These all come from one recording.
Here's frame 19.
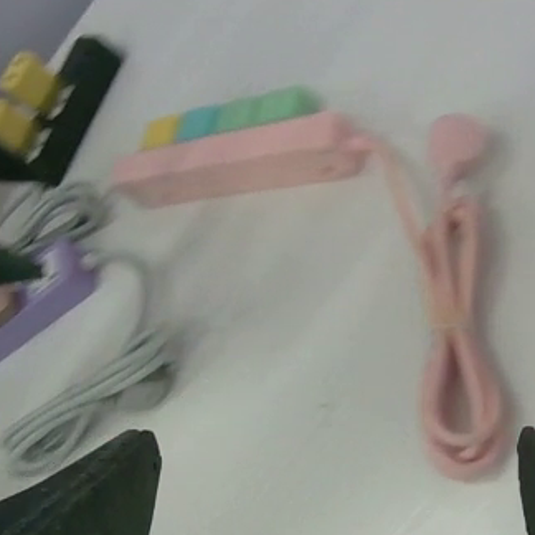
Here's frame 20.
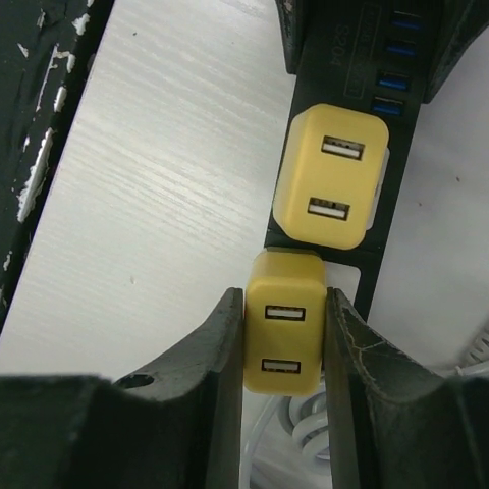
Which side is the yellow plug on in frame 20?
Right.
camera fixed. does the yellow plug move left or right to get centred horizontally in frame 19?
Right.
